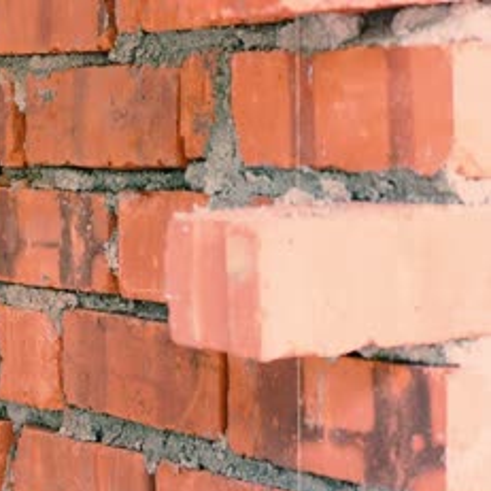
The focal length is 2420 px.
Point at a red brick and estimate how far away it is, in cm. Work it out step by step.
Pixel: (143, 375)
Opposite edges: (64, 341), (224, 409)
Span in pixels = sqrt((224 - 64)^2 + (409 - 341)^2) = 174 px
Actual span ≈ 11.5 cm
Distance = focal length * actual span / span in pixels = 2420 * 11.5 / 174 = 159.9 cm
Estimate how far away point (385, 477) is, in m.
1.416
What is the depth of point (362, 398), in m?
1.431
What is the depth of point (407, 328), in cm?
137.0
